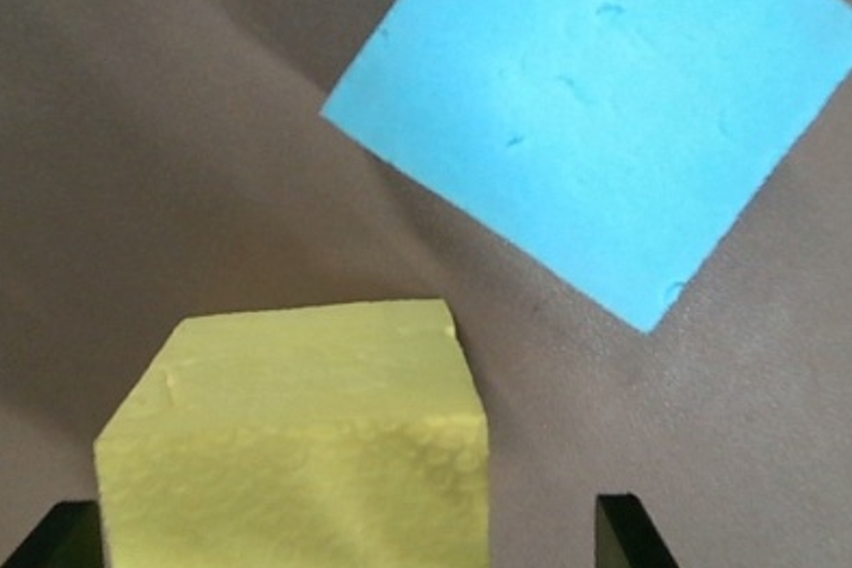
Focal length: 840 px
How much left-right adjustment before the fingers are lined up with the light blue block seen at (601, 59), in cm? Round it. 4 cm right.
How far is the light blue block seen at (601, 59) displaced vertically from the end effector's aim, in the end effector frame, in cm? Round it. 8 cm up.
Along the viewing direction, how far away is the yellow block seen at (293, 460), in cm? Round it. ~13 cm.
